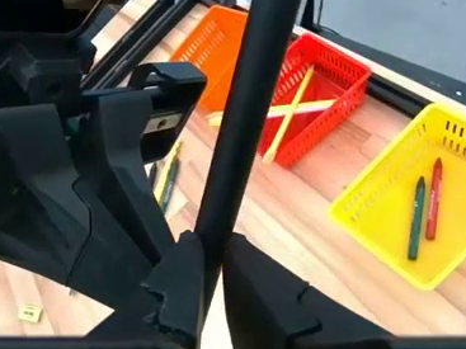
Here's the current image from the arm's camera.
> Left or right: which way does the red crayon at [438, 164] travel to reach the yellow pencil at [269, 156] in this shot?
left
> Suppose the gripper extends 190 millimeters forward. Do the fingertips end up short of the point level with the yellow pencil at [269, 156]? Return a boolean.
true
